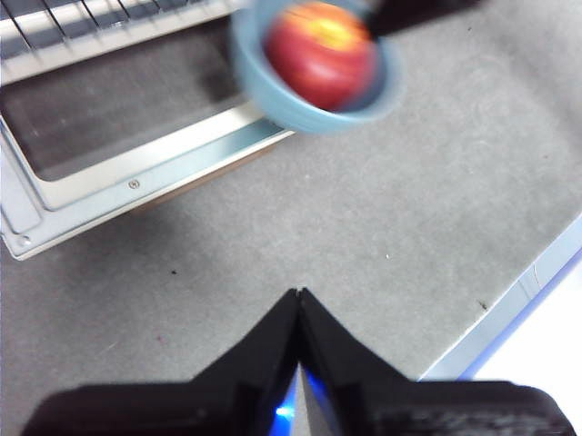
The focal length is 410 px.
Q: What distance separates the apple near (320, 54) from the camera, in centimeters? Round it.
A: approx. 28 centimeters
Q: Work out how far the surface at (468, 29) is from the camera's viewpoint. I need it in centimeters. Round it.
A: approx. 52 centimeters
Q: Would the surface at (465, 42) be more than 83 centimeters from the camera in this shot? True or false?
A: false
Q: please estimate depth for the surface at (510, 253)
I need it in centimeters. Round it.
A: approx. 41 centimeters
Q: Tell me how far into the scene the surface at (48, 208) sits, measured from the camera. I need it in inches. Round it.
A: approx. 11 inches
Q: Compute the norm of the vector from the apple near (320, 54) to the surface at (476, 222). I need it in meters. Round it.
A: approx. 0.24 meters
